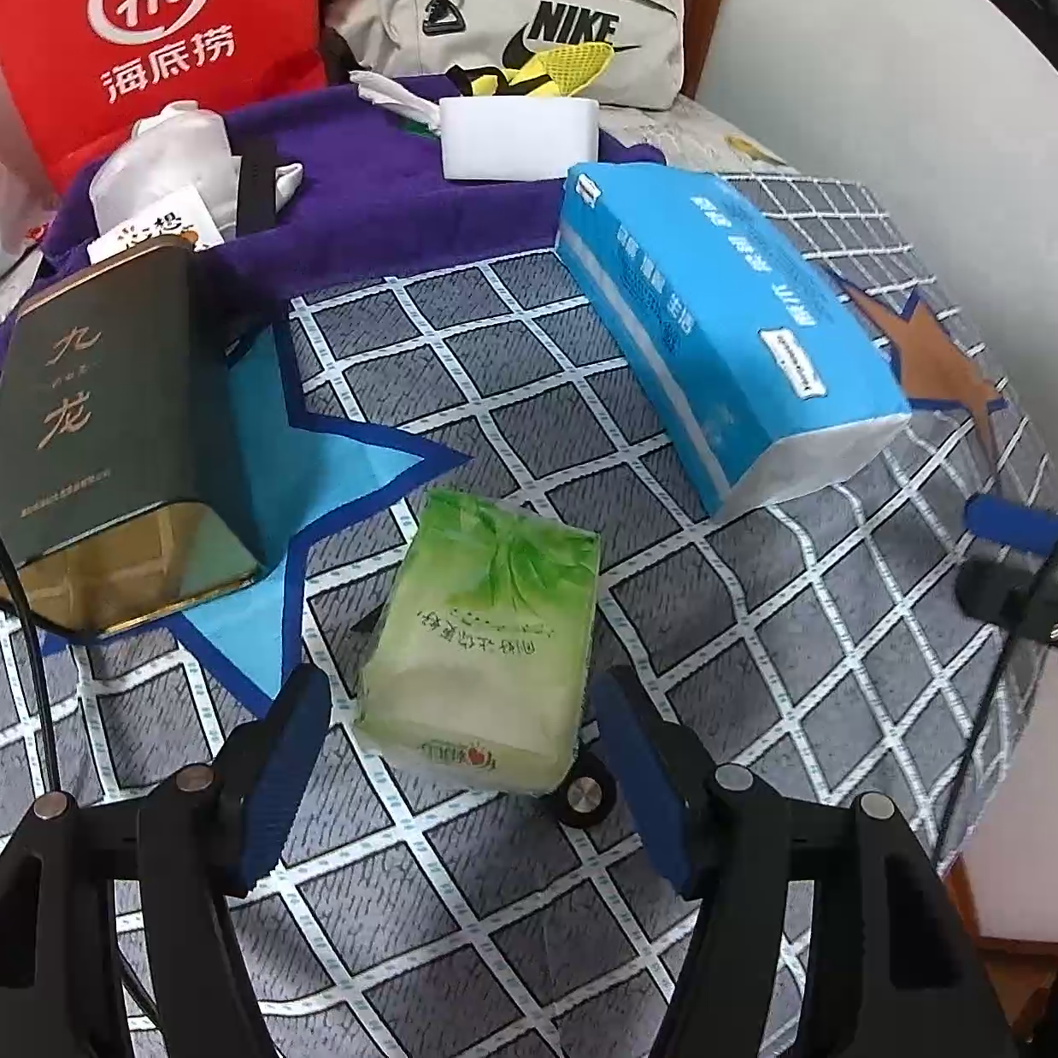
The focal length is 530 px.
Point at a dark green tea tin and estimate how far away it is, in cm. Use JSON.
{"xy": [105, 426], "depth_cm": 11.1}
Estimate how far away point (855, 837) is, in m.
0.054
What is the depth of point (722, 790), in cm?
6.9
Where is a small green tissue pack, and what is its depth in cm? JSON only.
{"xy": [485, 640], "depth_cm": 12.7}
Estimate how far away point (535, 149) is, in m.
0.208
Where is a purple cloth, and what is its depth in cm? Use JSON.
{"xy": [370, 204], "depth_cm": 18.4}
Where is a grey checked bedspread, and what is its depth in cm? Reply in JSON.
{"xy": [558, 375], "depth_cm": 19.9}
